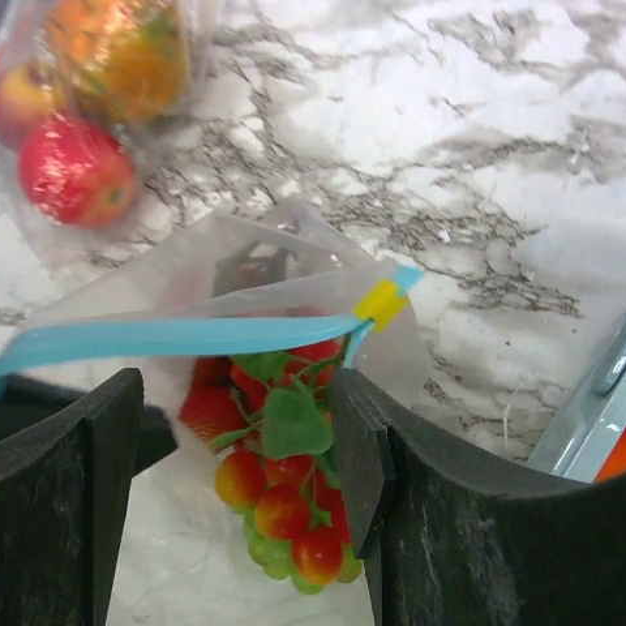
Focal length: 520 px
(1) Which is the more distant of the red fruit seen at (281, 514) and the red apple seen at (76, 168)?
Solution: The red apple
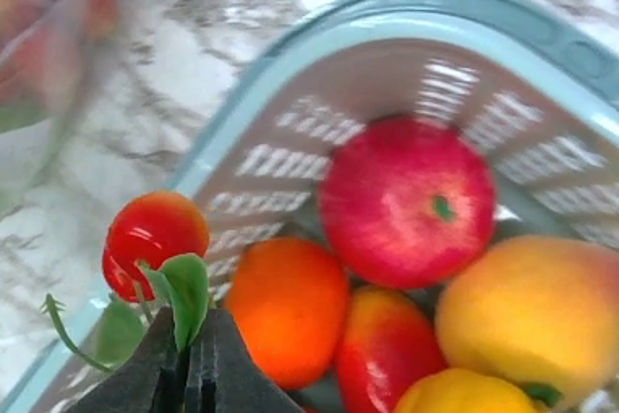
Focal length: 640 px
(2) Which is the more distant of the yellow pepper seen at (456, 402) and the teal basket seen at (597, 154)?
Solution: The yellow pepper
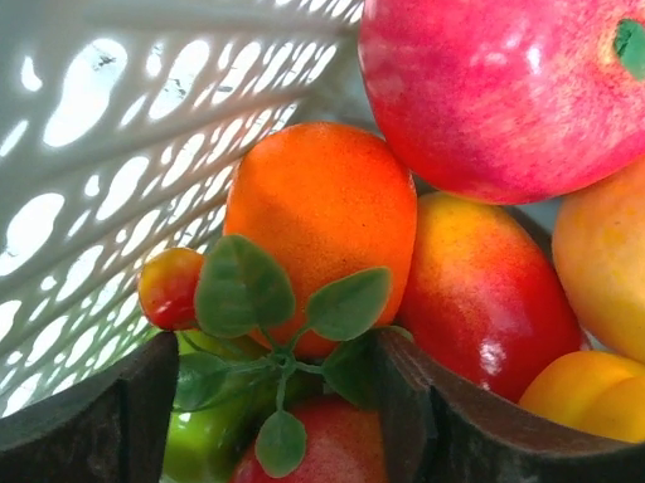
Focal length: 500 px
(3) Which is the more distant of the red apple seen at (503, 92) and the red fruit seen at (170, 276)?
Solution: The red fruit
